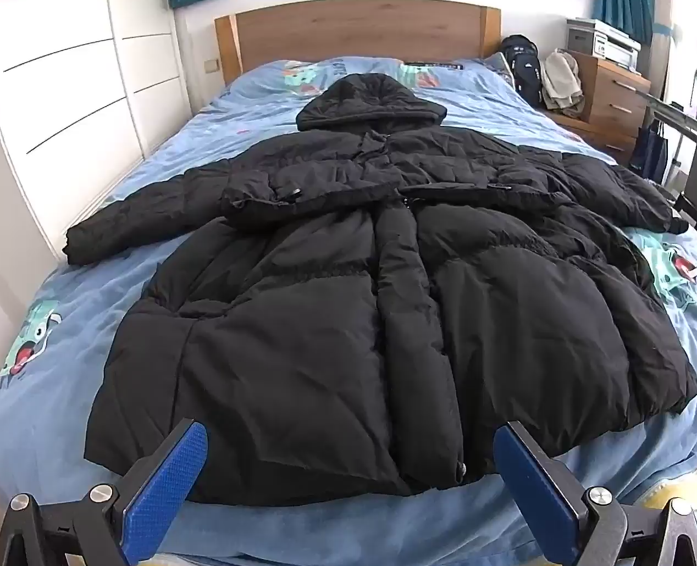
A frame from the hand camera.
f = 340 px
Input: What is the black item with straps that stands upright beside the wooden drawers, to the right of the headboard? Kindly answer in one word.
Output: Backpack
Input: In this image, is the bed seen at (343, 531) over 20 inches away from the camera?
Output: no
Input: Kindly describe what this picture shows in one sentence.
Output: A black, padded, hooded garment is spread out on a bed with blue patterned bedding and a wooden headboard, while two blue-padded gripper fingers appear at the bottom of the view.
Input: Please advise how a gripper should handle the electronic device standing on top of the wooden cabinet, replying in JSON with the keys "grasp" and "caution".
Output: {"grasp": "Support it from beneath on both sides and keep it level.", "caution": "Check for attached cables before lifting, and avoid squeezing or pulling on any trays or covers."}
